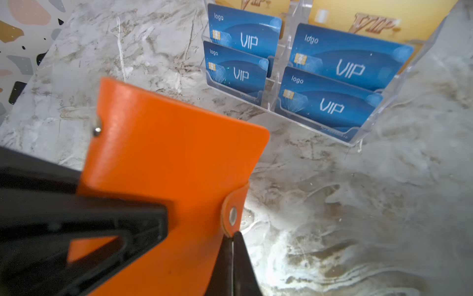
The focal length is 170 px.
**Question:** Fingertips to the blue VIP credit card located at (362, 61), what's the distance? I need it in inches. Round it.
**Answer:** Approx. 6 inches.

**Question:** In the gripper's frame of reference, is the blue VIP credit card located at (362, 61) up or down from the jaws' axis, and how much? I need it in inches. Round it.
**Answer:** Up: 3 inches.

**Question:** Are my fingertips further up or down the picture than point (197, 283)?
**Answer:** Up.

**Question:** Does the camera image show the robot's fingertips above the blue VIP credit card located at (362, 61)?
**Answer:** No.

